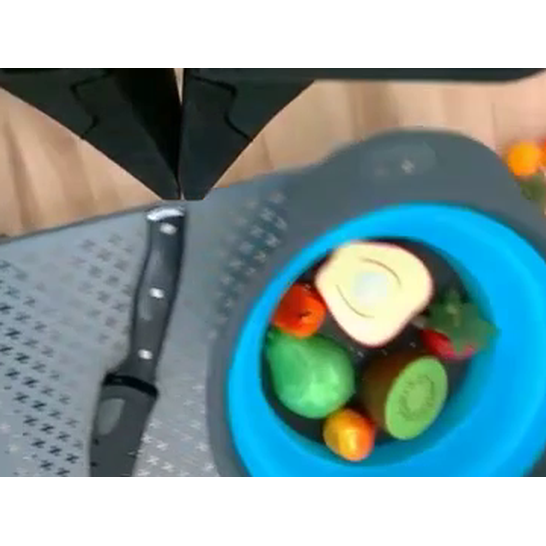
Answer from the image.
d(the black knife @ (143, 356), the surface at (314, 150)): 23.5 centimeters
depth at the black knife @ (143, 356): 28.7 centimeters
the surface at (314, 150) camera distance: 42.5 centimeters
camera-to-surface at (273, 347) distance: 29.4 centimeters
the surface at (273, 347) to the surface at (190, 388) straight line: 6.1 centimeters
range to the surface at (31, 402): 28.8 centimeters
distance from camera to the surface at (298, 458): 28.6 centimeters
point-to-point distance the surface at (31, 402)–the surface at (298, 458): 16.3 centimeters
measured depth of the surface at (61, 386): 29.0 centimeters
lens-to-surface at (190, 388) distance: 30.9 centimeters
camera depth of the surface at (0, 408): 28.6 centimeters
